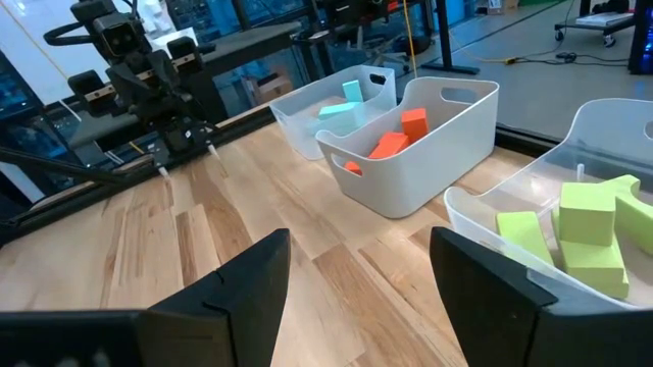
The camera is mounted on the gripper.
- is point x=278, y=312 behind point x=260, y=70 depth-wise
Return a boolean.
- false
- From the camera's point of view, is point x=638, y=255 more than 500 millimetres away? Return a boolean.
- false
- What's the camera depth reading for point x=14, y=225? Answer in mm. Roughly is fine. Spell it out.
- six hundred forty-one millimetres
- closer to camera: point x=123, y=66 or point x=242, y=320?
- point x=242, y=320
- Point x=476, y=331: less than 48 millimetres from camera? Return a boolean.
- false
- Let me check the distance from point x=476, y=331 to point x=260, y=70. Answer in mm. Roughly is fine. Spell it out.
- three thousand three hundred thirty-nine millimetres
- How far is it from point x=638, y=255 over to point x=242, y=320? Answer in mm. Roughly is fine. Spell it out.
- three hundred ten millimetres
